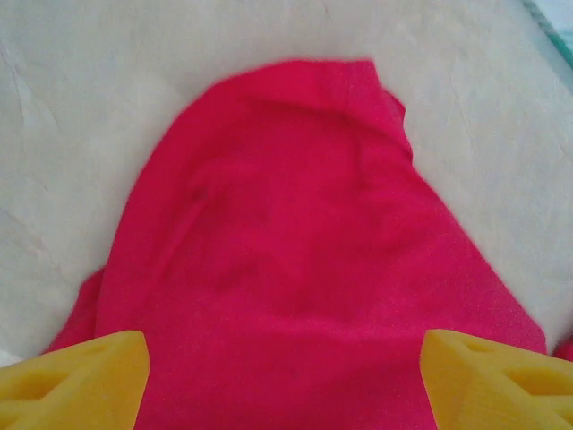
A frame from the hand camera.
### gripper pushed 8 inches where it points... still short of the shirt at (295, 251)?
No.

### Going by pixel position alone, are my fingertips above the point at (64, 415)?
Yes.

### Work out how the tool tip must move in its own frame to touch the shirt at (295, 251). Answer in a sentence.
Move 0.4 inches to the right, 2.3 inches down and 5.7 inches forward.

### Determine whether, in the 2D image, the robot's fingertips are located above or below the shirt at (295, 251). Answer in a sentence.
In the 2D image, the robot's fingertips are below the shirt at (295, 251).

